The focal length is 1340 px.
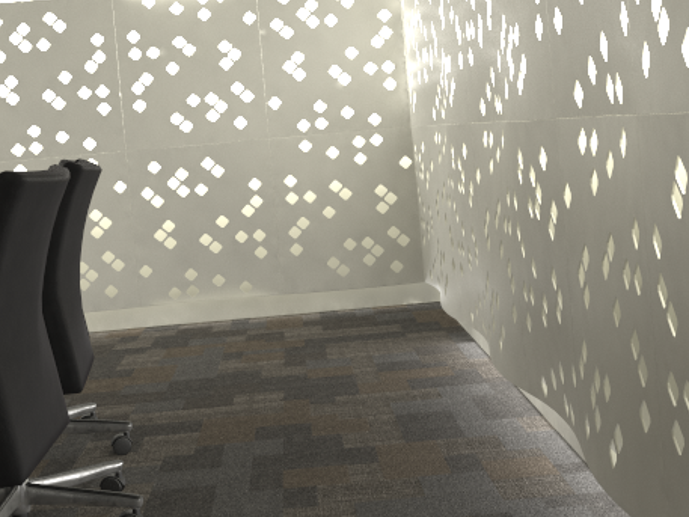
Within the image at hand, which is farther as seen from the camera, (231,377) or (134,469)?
(231,377)

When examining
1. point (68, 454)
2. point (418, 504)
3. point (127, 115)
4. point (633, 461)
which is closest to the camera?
point (633, 461)

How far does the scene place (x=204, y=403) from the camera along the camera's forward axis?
3.98 metres

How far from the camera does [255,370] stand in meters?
4.46

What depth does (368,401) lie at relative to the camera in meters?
3.80

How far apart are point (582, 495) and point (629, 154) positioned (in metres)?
0.90

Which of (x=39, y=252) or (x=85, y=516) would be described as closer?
(x=39, y=252)

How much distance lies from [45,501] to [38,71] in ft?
10.0

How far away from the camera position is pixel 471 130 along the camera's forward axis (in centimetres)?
377

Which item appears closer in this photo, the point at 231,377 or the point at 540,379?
the point at 540,379

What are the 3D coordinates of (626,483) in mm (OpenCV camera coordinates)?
(461, 366, 2231)

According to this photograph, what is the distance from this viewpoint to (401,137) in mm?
5554

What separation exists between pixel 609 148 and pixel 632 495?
22.4 inches

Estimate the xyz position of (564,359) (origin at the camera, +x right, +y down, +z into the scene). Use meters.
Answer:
(0.45, 0.21, 2.78)

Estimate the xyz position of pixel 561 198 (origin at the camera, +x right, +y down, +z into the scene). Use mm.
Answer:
(421, -118, 2605)

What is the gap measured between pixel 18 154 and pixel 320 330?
154 cm

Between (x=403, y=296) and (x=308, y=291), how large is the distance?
1.44 feet

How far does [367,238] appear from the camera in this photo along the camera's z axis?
5726 millimetres

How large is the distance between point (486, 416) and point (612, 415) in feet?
3.99

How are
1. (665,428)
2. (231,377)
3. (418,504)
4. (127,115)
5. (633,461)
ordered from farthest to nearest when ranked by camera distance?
(127,115) → (231,377) → (418,504) → (633,461) → (665,428)

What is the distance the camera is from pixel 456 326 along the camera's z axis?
5039 millimetres

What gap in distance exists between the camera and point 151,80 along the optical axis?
5621mm

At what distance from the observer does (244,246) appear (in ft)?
18.3
